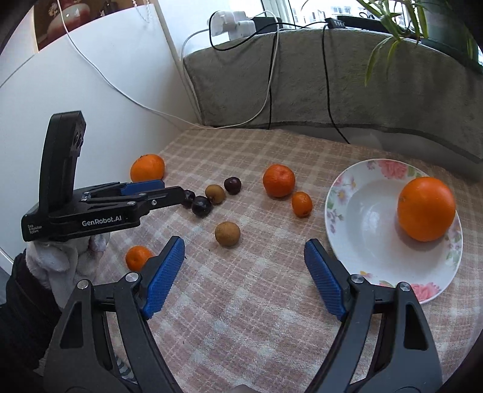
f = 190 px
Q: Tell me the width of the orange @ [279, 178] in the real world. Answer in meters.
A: 0.04 meters
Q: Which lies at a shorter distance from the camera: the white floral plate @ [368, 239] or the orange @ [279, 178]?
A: The white floral plate
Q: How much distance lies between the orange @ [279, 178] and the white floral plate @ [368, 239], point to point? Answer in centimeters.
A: 13 centimeters
